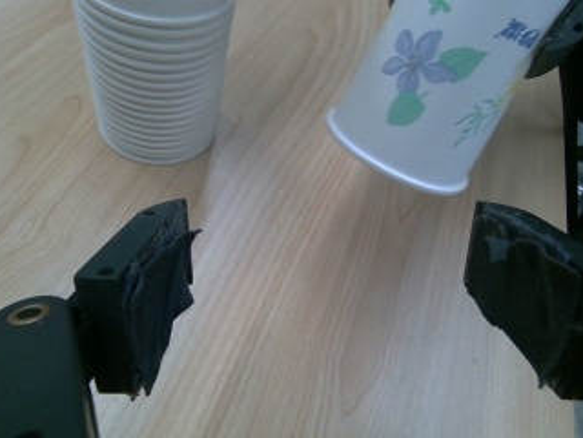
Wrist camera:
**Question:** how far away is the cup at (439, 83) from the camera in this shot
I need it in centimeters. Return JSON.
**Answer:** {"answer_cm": 13.9}

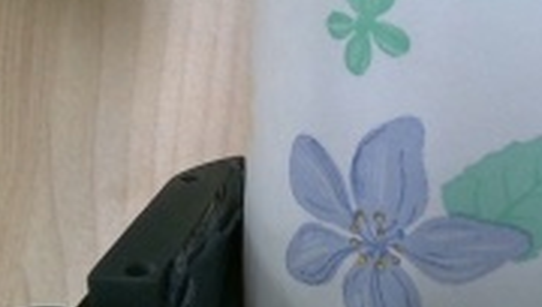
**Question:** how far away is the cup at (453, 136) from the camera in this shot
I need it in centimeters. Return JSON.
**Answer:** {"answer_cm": 5.5}

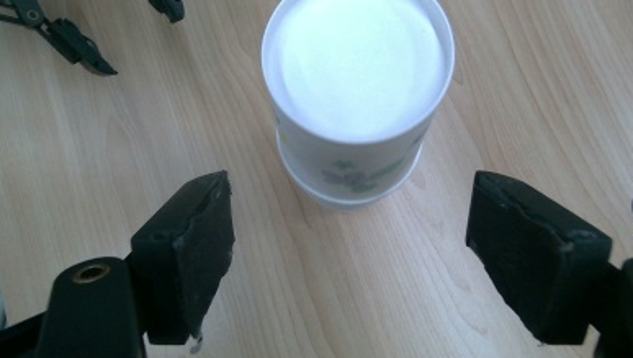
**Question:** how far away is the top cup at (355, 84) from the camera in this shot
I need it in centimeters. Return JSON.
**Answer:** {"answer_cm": 11.2}

